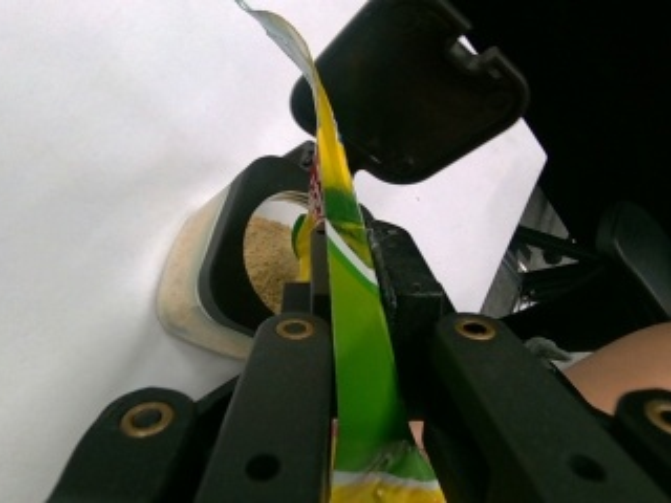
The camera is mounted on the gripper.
**Question:** I'm trying to figure out if the tub at x=219, y=277 or the surface at x=642, y=399 is closer to the camera. Which?
**Answer:** surface at x=642, y=399

**Question:** Any idea how far the surface at x=477, y=193 is from the tub at x=219, y=277? Report lengths in m. Just the number.
**Answer:** 0.297

**Question:** What is the true 3D distance from the surface at x=28, y=204 to the surface at x=72, y=263? Report lengths in m. Just the number.
**Answer:** 0.033

**Question:** Where along the depth axis is the surface at x=72, y=263, counting from the camera? Report lengths in m. Just the number.
**Answer:** 0.208

